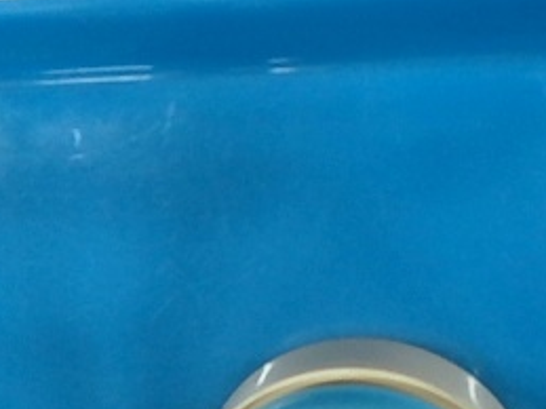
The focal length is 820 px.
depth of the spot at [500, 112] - 13.8 cm
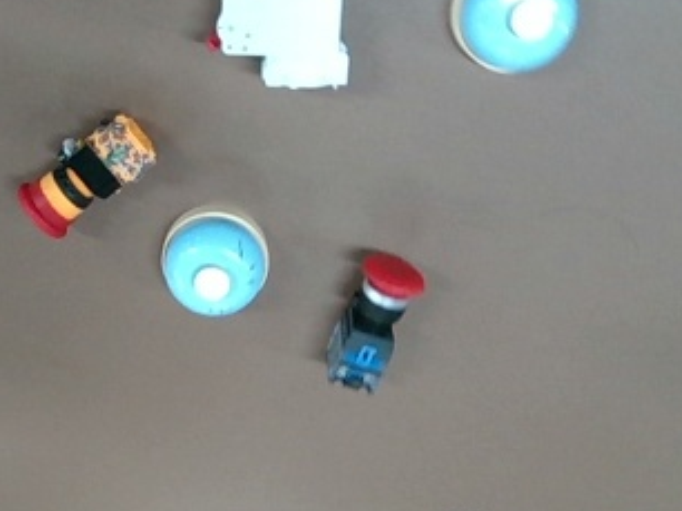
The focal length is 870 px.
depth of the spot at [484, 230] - 52.8 cm
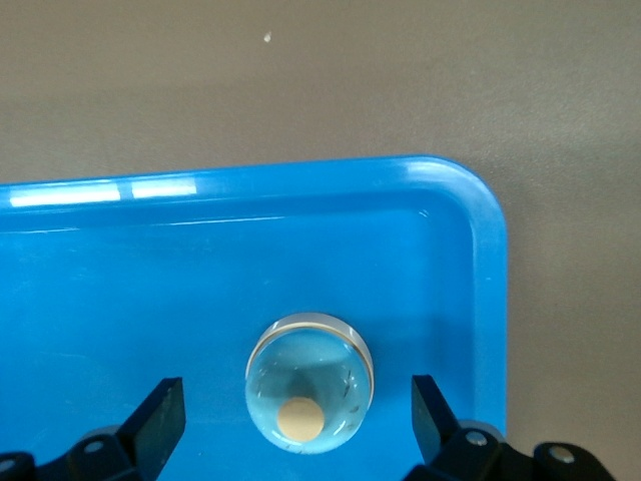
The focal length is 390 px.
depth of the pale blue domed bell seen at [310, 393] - 16.6 cm
